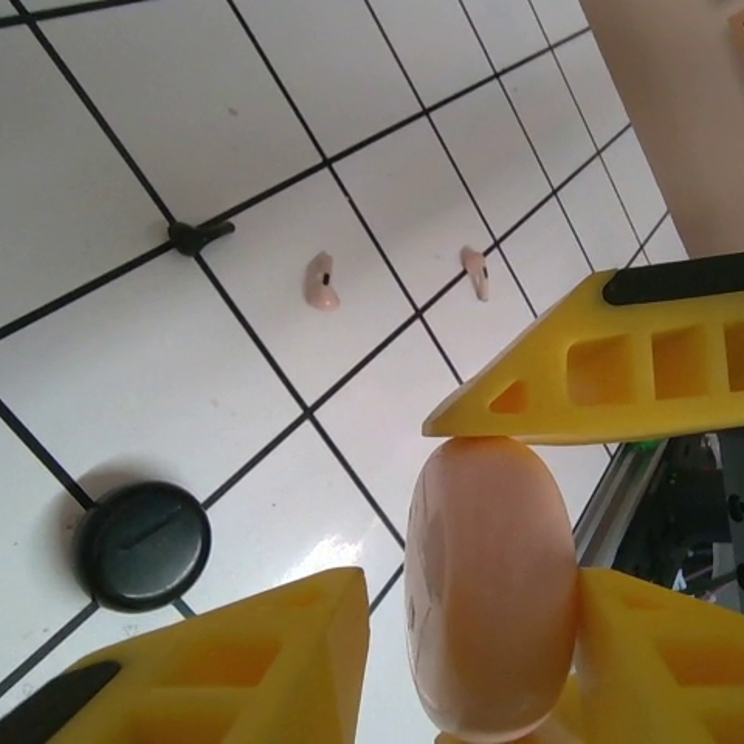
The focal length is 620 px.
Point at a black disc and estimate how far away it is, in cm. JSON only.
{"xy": [141, 543], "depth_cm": 22.9}
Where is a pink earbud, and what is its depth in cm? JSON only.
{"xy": [324, 282], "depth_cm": 31.7}
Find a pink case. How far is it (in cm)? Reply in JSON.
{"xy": [485, 606], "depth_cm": 8.1}
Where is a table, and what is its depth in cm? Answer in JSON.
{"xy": [107, 93], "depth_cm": 26.2}
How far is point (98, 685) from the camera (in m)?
0.060
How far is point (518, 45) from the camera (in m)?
0.499
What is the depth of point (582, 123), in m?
0.553
